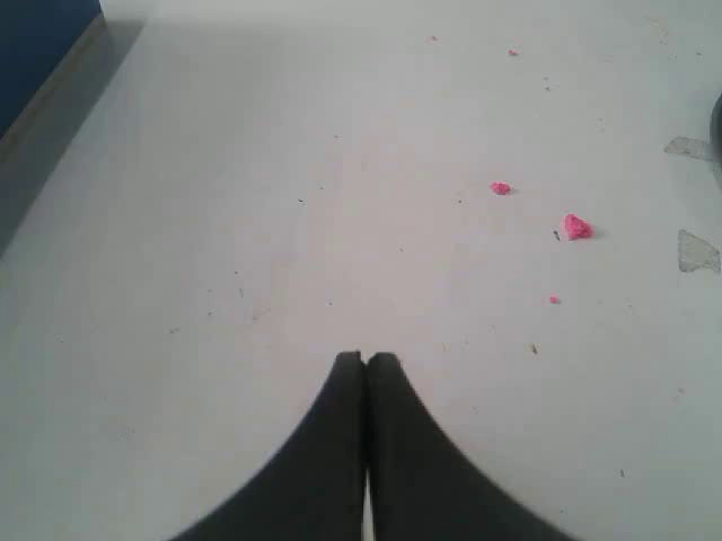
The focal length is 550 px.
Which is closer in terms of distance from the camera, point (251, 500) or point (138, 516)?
point (251, 500)

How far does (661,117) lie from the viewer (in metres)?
0.37

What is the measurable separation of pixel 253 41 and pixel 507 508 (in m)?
0.42

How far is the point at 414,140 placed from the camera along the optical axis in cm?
35.0

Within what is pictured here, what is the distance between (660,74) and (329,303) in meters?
0.31

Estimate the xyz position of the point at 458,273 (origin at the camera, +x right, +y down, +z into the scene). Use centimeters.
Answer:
(5.0, 1.4, 27.8)

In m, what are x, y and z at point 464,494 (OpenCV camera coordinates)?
(0.013, 0.030, 0.068)

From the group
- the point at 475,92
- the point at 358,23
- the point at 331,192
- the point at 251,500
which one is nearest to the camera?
the point at 251,500

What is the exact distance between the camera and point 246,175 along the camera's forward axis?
32.2 centimetres

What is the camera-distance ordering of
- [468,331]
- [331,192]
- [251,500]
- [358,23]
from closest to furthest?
1. [251,500]
2. [468,331]
3. [331,192]
4. [358,23]

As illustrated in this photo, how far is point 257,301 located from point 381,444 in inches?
7.40

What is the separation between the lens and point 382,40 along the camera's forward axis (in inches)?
17.12

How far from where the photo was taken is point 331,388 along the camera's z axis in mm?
98

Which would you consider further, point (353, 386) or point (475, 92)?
point (475, 92)

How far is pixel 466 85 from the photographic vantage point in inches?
15.50

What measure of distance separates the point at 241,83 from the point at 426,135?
136mm

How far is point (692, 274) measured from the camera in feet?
0.93

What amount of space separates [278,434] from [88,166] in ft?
0.66

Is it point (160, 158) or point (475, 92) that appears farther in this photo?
point (475, 92)

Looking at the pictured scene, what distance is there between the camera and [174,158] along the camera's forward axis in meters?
0.33

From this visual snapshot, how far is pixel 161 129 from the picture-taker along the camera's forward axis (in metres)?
0.35

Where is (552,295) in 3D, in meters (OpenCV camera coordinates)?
(0.094, 0.024, 0.270)

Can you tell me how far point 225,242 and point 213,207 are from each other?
1.07 inches
